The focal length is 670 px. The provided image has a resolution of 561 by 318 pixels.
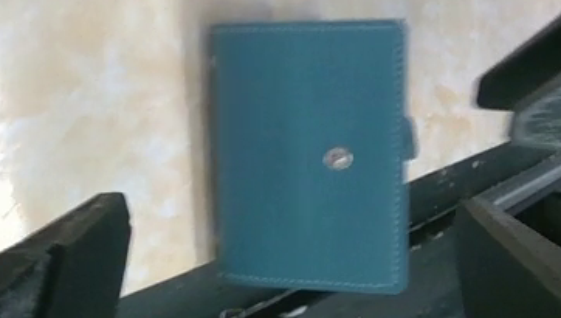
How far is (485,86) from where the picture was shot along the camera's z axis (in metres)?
0.250

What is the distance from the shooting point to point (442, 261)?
421 millimetres

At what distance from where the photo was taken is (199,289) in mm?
283

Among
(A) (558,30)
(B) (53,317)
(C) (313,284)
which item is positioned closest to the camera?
(B) (53,317)

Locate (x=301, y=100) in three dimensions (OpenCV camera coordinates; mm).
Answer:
(8, -23, 263)

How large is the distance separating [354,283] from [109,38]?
0.133 metres

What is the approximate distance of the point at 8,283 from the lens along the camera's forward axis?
0.093 m

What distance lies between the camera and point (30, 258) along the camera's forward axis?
0.104 metres

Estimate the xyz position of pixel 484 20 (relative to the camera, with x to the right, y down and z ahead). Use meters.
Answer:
(0.136, -0.092, 0.442)

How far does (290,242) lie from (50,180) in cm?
9.6

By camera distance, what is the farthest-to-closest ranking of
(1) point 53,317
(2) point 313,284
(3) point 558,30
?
(2) point 313,284
(3) point 558,30
(1) point 53,317

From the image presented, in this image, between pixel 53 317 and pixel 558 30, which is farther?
pixel 558 30

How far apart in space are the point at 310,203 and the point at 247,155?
0.105 ft

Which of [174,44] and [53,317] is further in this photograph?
[174,44]

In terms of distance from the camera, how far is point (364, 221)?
0.862ft

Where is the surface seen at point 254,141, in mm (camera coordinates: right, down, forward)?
(-10, -7, 269)

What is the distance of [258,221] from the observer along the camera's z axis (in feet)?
0.893

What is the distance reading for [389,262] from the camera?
263 millimetres

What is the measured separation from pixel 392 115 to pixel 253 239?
0.075 metres

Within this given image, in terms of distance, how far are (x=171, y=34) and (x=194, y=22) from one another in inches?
0.49

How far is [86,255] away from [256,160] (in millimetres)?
155

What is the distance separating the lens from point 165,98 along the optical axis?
261 mm
